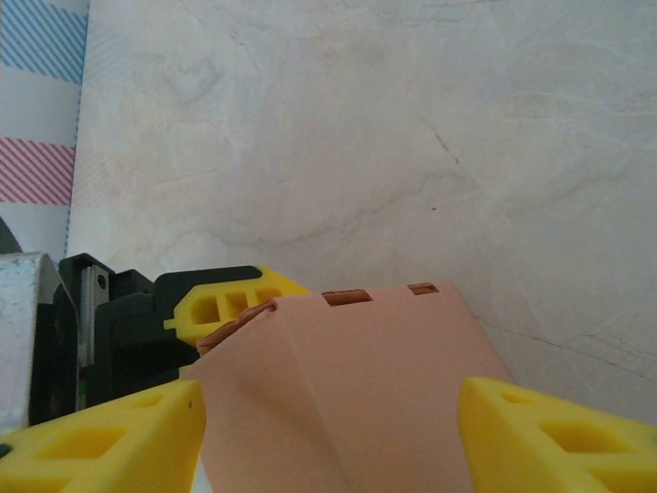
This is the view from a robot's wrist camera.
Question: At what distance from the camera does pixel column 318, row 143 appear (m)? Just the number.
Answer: 0.228

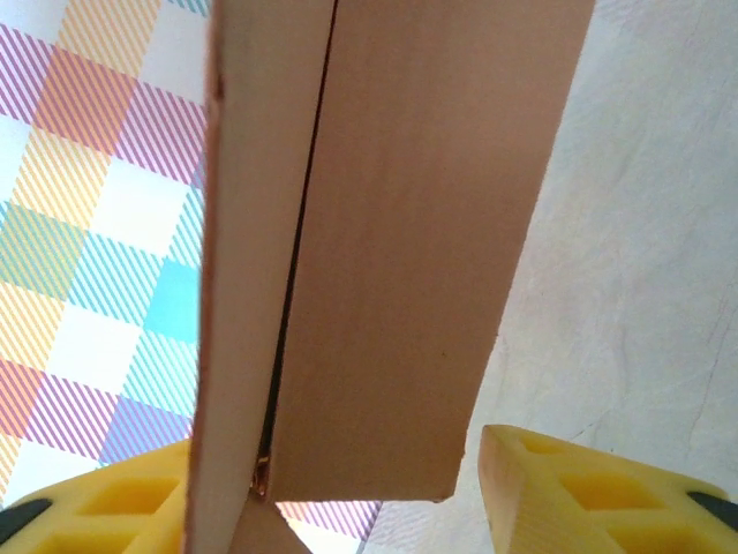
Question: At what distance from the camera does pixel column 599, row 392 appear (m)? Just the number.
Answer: 0.269

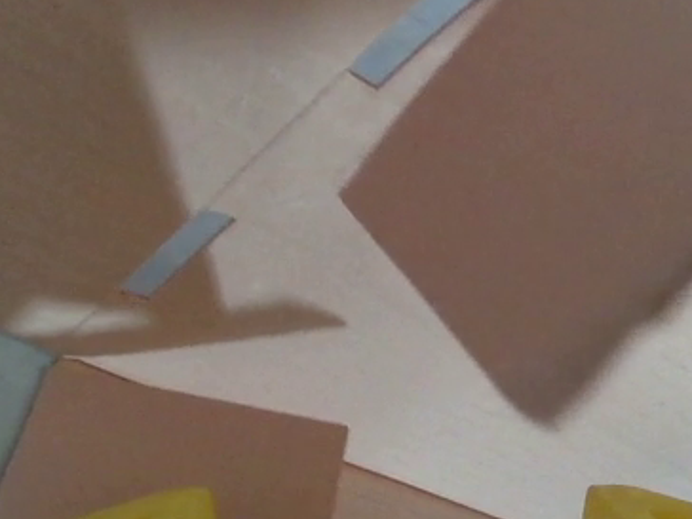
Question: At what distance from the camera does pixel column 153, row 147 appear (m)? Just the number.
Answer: 0.086

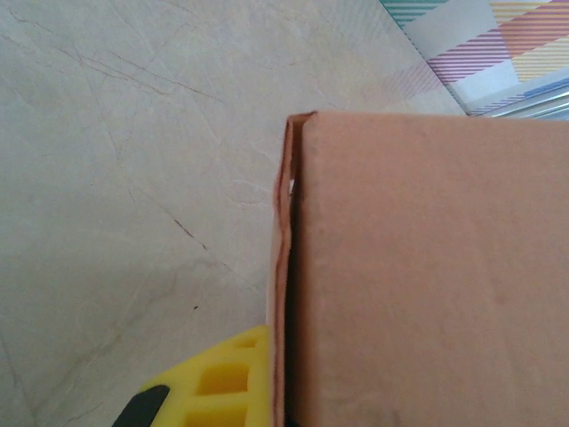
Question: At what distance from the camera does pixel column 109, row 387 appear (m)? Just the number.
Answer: 0.099

